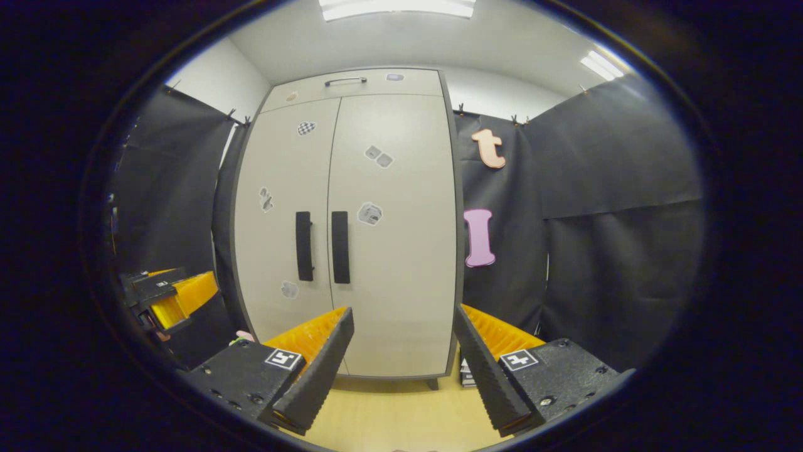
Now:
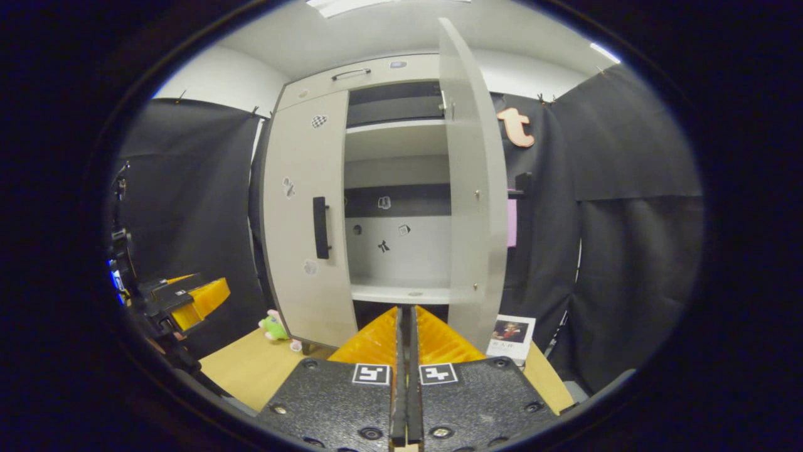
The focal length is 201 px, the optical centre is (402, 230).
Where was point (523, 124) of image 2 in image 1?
[496, 145]
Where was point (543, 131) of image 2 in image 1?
[514, 153]
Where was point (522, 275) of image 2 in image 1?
[493, 291]
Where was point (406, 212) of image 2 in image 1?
hidden
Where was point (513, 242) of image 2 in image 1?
[486, 260]
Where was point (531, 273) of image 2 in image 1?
[502, 288]
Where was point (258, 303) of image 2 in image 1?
[225, 323]
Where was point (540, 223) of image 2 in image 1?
[510, 241]
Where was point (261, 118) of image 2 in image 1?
[235, 122]
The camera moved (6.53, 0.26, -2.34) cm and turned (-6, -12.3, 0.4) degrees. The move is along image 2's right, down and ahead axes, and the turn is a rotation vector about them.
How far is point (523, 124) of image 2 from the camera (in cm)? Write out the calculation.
Same point in image 1: (496, 145)
Lens distortion: too large to triangulate
Estimated depth ≈ 77.3 cm
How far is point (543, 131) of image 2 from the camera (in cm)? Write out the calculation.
Same point in image 1: (514, 153)
Lens distortion: too large to triangulate
Estimated depth ≈ 74.9 cm
